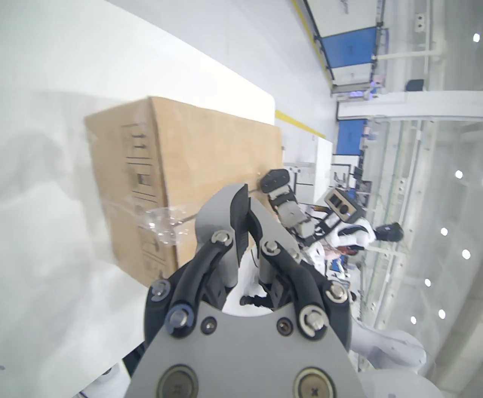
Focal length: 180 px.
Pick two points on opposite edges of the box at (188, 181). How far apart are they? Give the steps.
Physical size ~ 33.3 cm
Edges: (102, 202), (281, 159)
Size in the image = sqrt((281 - 102)**2 + (202 - 159)**2) = 184 px
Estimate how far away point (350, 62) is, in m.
3.618
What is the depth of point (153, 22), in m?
0.850
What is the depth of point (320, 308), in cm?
6.2
